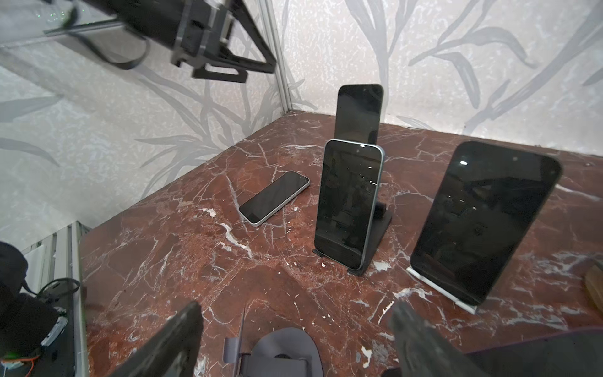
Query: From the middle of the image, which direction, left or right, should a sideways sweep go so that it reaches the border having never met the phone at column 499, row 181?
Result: Left
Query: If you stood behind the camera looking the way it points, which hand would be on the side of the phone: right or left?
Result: Right
